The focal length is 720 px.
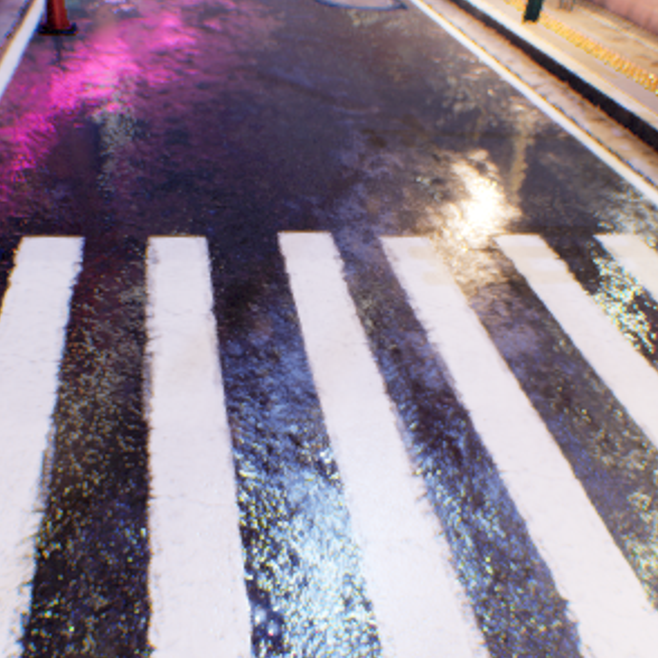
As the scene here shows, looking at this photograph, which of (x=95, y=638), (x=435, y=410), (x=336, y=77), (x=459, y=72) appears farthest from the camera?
(x=459, y=72)

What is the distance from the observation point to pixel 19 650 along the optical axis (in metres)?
2.26

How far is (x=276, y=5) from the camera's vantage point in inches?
375

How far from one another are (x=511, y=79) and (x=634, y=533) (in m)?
6.17

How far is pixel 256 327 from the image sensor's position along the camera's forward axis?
372 cm

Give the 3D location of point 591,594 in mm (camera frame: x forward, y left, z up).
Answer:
(2674, -956, -959)

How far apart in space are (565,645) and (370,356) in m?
1.59

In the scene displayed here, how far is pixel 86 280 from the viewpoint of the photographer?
389 cm

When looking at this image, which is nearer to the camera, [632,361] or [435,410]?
[435,410]

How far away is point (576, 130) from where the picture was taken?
22.1ft

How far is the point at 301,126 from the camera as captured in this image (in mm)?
6064

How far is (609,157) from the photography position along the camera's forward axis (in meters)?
6.26

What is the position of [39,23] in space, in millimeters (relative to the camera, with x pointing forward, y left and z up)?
(7679, 3193, 3377)

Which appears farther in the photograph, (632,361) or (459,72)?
(459,72)

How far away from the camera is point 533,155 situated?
240 inches

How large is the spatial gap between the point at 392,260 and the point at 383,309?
1.80 feet

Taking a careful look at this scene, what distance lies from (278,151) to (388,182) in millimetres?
929

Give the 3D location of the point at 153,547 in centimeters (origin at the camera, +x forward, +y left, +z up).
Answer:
(261, 64, -78)

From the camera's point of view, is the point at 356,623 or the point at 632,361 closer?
the point at 356,623

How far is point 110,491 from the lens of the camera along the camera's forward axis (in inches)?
110

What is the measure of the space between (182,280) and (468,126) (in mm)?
3646

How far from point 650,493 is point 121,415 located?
2.29 m

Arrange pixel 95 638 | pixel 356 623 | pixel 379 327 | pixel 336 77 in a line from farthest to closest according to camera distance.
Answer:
pixel 336 77 > pixel 379 327 > pixel 356 623 > pixel 95 638
